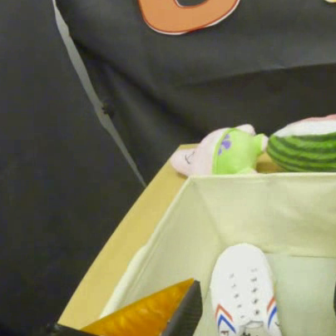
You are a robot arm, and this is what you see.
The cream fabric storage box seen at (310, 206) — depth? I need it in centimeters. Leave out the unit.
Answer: 25.9
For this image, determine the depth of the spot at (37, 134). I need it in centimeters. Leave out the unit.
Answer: 75.8
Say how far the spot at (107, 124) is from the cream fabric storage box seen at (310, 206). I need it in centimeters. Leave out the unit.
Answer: 83.8
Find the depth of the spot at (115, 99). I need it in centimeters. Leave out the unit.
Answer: 91.6
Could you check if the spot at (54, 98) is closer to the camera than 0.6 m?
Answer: no
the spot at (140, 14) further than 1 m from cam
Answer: no
